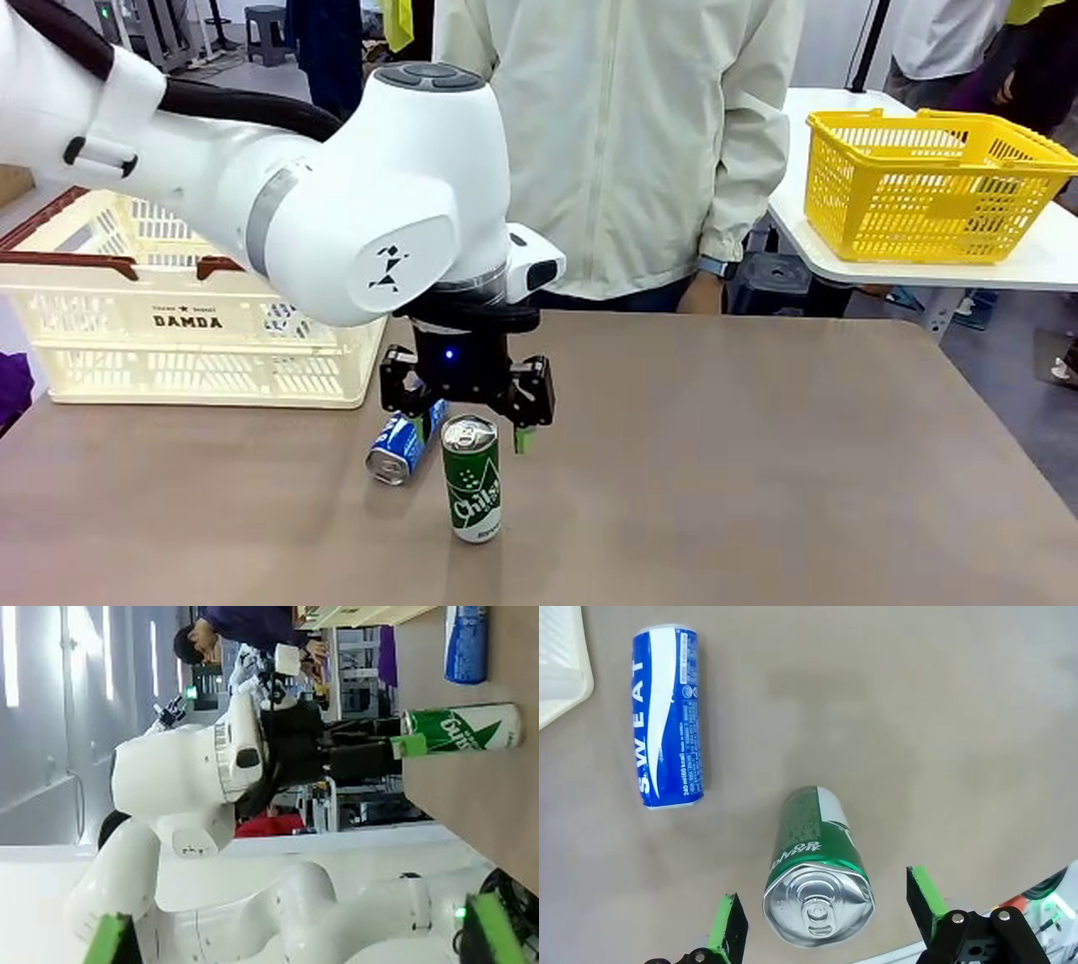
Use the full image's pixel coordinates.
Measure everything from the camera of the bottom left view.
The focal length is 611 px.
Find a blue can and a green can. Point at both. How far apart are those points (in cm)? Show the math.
Blue can: pixel (468, 630), depth ≈ 71.4 cm
Green can: pixel (460, 731), depth ≈ 64.1 cm
Offset in the image plane ≈ 12.9 cm
Depth offset = 71.4 - 64.1 = 7.3 cm
Total distance = √(offset in the image plane² + depth offset²) = √(12.9² + 7.3²) = 14.8 cm
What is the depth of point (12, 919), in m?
1.935
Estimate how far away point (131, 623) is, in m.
5.721
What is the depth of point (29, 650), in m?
3.505
